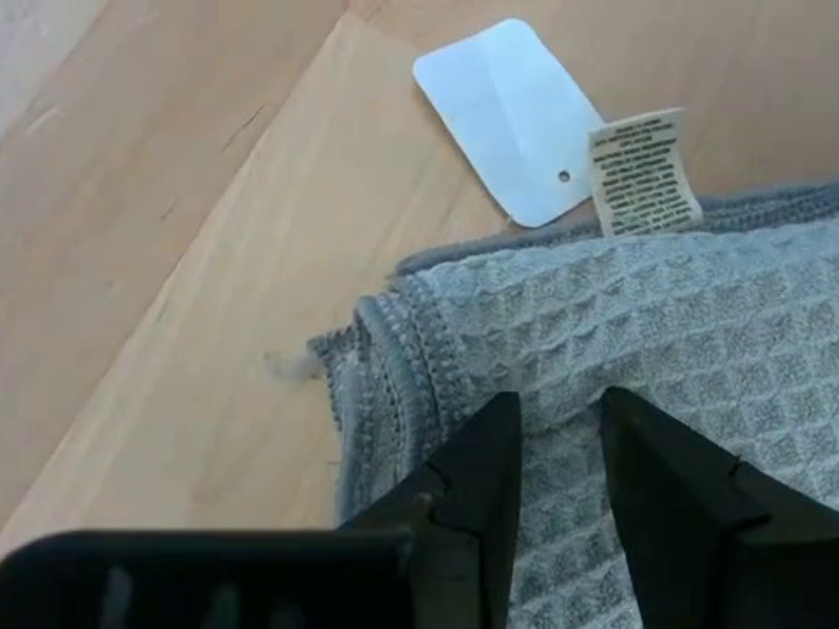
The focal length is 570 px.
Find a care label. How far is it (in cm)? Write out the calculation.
Location: (642, 172)
Edge pixels: (594, 187), (682, 168)
Size in pixels = √((682 - 594)² + (187 - 168)²) = 90 px
Physical size ≈ 2.3 cm
Distance from the camera = focal length × physical size / size in pixels = 570 × 2.3 / 90 = 14.6 cm
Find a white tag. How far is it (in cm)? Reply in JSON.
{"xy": [504, 116], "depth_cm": 14.0}
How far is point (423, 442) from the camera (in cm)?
9.4
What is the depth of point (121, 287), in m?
0.12
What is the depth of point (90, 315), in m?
0.12
